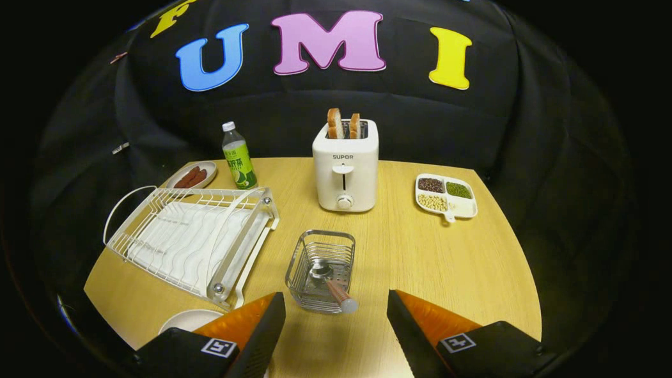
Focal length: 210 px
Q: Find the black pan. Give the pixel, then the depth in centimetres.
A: I don't see the black pan anywhere in the frame.
Q: Estimate how far from the lens the white toaster is. Use a full sentence.
A: Along the camera's viewing axis, the white toaster is 35.3 centimetres out.
Q: The green bottle: more than 80 centimetres from the lens or not? Reply YES or NO.
A: NO
